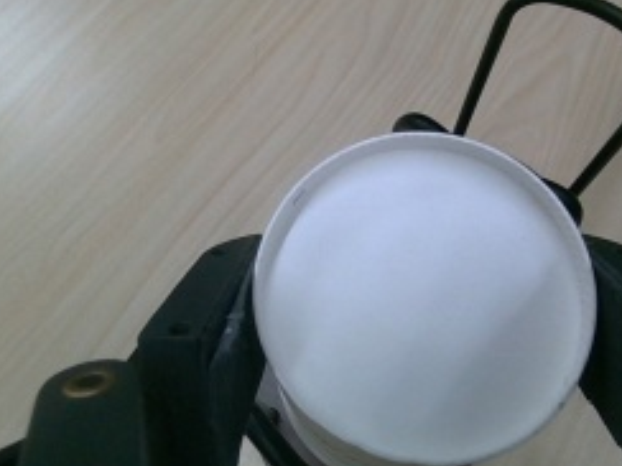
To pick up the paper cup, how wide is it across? around 5.0 centimeters
